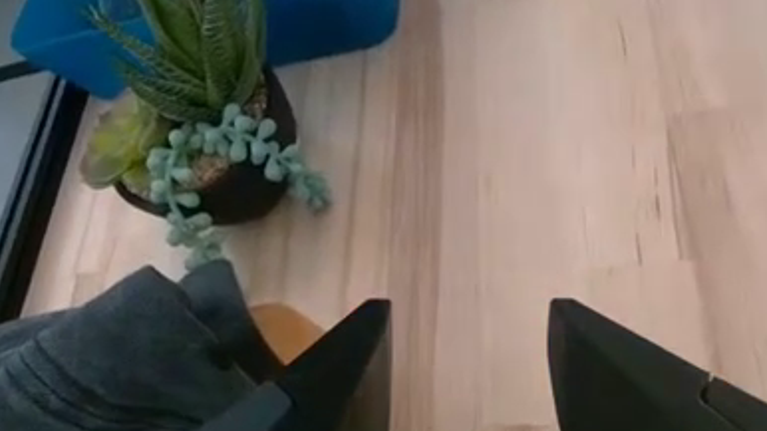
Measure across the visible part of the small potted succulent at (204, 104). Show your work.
Real size ≈ 10.0 cm
Opposite edges: (88, 141), (277, 81)
Size in the image = √((277 − 88)² + (141 − 81)²) = 198 px
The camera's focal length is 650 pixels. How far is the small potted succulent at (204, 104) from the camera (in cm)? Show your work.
Distance = focal length × real size ÷ size in the image = 650 × 10.0 ÷ 198 = 32.8 cm
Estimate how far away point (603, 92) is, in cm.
32.5
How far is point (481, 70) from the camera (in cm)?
35.7
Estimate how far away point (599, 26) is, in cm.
34.3
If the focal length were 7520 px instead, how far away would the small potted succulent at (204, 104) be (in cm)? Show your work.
Distance = focal length × real size ÷ size in the image = 7520 × 10.0 ÷ 198 = 379.8 cm
